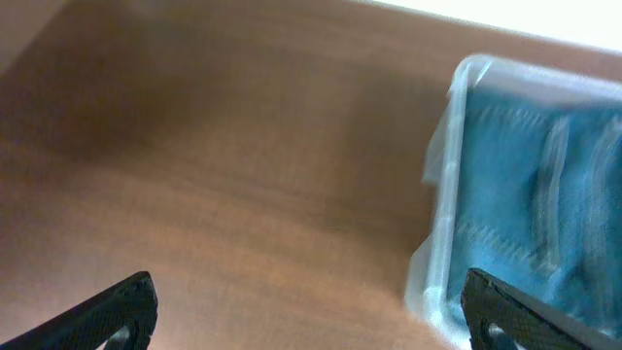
What's the distance from my viewpoint to the spot at pixel 180,17? Roughly is fine.
54 cm.
What's the distance from my viewpoint to the spot at pixel 317,256? Roughly is fine.
37 cm.
What's the distance from my viewpoint to the spot at pixel 21,28? Roughly is fine.
52 cm.
What's the distance from my viewpoint to the spot at pixel 401,55? Roughly is fine.
51 cm.
What's the distance from my viewpoint to the spot at pixel 332,73? Roughly is fine.
49 cm.
